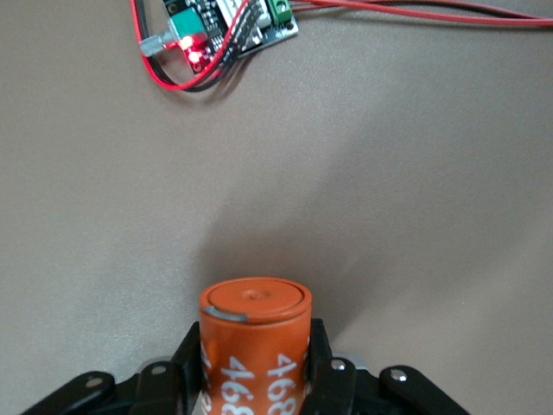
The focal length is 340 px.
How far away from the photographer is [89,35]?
5.81 inches

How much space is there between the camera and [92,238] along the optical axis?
6.20 inches

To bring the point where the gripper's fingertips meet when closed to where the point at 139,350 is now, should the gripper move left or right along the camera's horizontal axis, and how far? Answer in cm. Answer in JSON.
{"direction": "left", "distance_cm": 5.8}

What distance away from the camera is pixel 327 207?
0.510ft

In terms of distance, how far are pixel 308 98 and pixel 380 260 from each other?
8.2 cm

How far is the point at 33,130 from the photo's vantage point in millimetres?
152

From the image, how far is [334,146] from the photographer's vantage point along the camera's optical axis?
15.2cm

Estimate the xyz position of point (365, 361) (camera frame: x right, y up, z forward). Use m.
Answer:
(0.042, -0.074, 0.164)

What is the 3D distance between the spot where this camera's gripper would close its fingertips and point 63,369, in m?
0.10

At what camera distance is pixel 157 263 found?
159 millimetres

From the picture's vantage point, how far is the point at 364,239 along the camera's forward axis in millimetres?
157

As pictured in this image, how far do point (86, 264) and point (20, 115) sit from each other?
7.4 cm

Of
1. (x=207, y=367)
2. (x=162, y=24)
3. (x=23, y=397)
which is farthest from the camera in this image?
(x=23, y=397)

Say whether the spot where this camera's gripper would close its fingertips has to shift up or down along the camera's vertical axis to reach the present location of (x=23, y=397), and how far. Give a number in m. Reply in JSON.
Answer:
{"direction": "down", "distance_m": 0.030}

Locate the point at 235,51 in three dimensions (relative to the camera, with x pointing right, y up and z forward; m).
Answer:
(-0.018, 0.065, 0.135)

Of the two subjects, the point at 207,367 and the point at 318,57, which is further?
the point at 318,57

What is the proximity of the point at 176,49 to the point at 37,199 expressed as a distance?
0.312ft

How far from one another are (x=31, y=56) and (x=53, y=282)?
4.09 inches

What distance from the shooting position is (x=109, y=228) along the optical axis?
0.16 meters

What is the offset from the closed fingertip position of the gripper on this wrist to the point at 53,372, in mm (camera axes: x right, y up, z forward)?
(-102, -18, 1)

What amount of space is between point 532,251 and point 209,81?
0.17m

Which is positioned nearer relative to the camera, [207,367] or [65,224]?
[207,367]

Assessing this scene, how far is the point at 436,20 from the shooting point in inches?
5.74

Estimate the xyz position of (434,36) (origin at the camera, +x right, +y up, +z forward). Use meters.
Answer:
(0.069, 0.077, 0.147)

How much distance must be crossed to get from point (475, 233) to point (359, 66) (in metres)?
0.09

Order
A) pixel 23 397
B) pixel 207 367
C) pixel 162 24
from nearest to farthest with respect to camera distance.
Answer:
pixel 207 367
pixel 162 24
pixel 23 397
